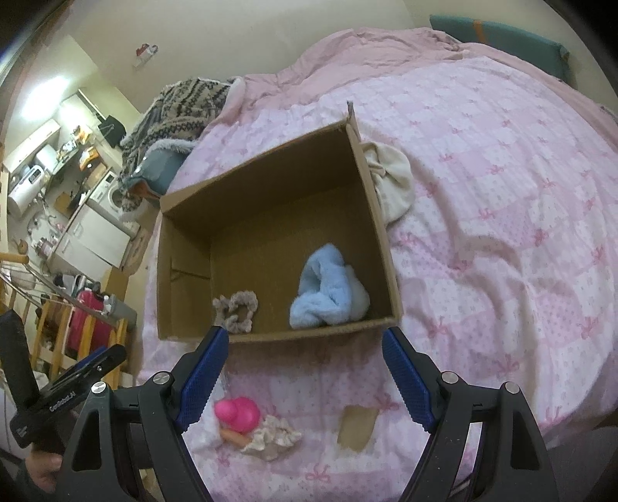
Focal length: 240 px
Find a beige scrunchie and give the pixel. (236, 309)
Guess how far the open cardboard box at pixel (381, 232) is from the lens. [inches] Roughly 6.6 in.
Give a pixel on the small cardboard scrap, and its distance along the optical axis in inches. (357, 427), 7.0 in
